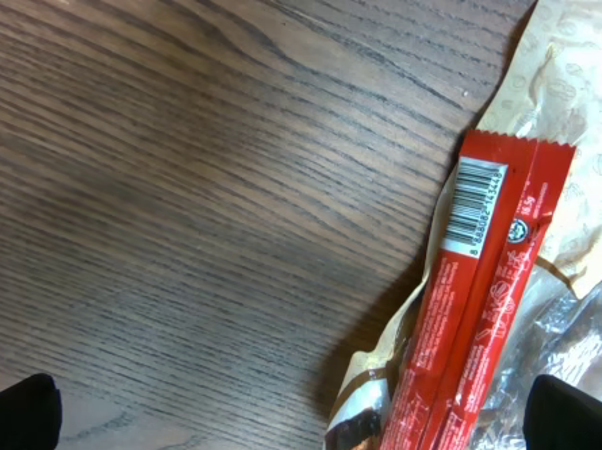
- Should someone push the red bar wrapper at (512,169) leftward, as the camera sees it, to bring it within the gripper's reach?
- yes
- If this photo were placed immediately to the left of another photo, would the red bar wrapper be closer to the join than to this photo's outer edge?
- yes
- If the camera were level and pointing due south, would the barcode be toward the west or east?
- west
